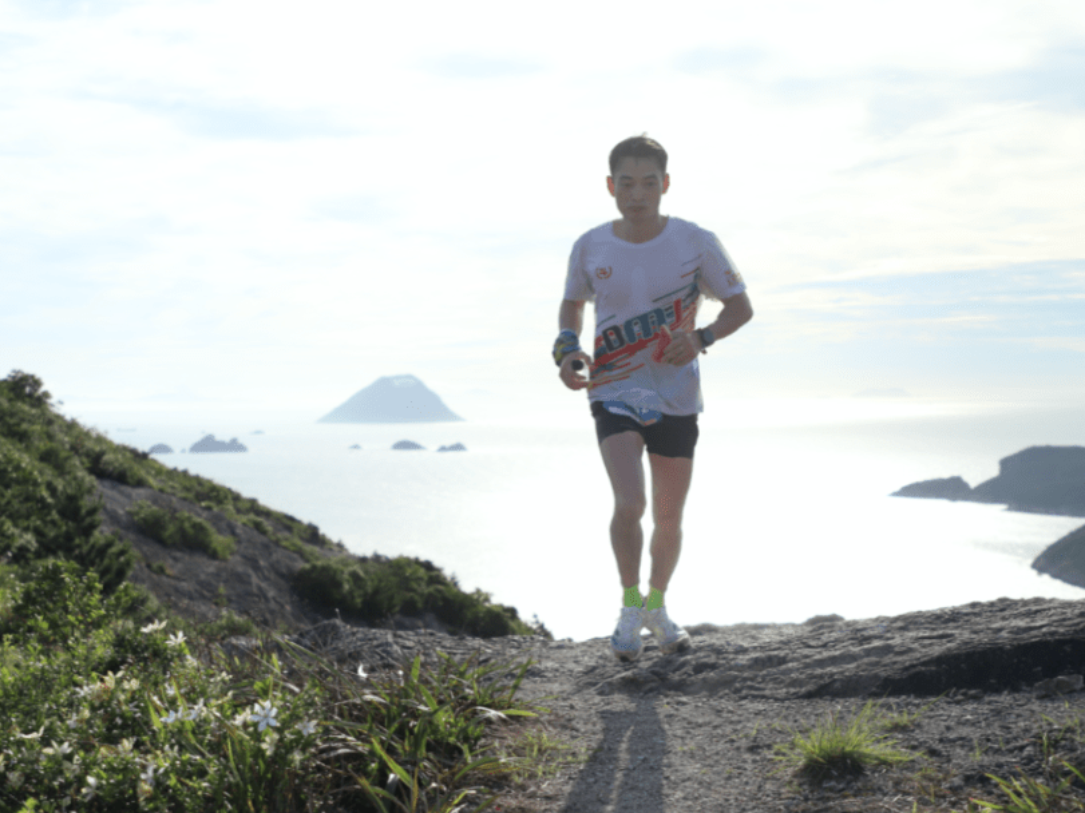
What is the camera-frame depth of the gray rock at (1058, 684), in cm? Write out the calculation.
Edge pixels: (1033, 689), (1084, 681)
Actual size across the view ≈ 19.4 cm
Size in the image = √((1084 − 1033)² + (689 − 681)²) = 52 px
Focal length ≈ 850 px
Distance from the camera = focal length × actual size / size in the image = 850 × 19.4 / 52 = 317.1 cm
